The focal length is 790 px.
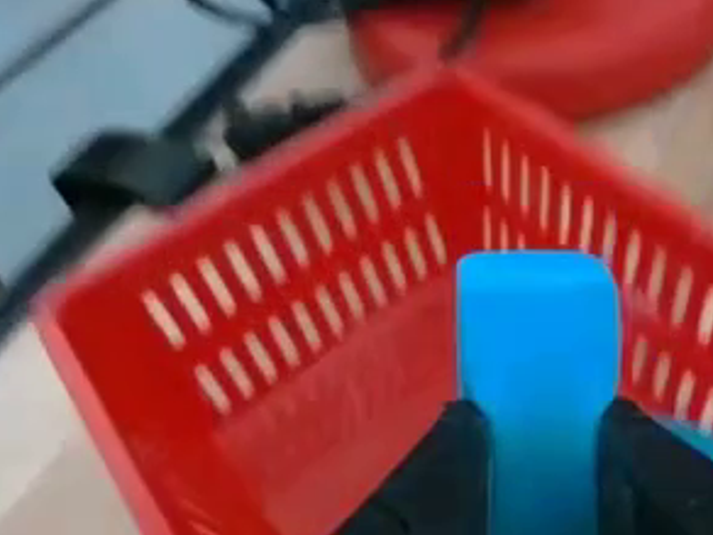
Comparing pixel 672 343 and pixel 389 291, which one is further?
pixel 389 291

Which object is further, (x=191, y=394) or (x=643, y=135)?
(x=643, y=135)

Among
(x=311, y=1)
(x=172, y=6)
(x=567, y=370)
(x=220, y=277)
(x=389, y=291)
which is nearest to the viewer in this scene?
(x=567, y=370)

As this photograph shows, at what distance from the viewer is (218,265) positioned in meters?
0.185

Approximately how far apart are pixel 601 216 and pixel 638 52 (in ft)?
0.332

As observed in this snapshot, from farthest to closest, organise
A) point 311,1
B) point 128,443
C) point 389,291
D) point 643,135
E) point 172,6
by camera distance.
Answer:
point 172,6 > point 311,1 > point 643,135 > point 389,291 > point 128,443

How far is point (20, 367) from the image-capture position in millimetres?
246

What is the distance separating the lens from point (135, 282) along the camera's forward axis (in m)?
0.176

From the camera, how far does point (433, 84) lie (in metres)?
0.190

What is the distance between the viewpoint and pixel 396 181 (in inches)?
7.84

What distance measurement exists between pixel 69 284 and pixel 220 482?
0.056 m

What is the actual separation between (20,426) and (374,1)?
0.169m

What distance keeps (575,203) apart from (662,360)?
4.0 centimetres

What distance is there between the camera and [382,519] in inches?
2.77

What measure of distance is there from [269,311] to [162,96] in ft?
4.608

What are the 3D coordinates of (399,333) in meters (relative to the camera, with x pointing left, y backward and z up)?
(-0.012, -0.214, -0.018)

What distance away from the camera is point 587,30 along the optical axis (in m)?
0.245

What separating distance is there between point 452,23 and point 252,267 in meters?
0.118

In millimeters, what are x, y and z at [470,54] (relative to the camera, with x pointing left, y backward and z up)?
(-36, -247, 66)

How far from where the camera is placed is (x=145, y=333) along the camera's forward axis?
0.181m

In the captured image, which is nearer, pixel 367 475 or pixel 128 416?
pixel 128 416

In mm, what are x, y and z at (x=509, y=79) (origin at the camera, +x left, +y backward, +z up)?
(-48, -244, 58)

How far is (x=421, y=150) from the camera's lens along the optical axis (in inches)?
7.77
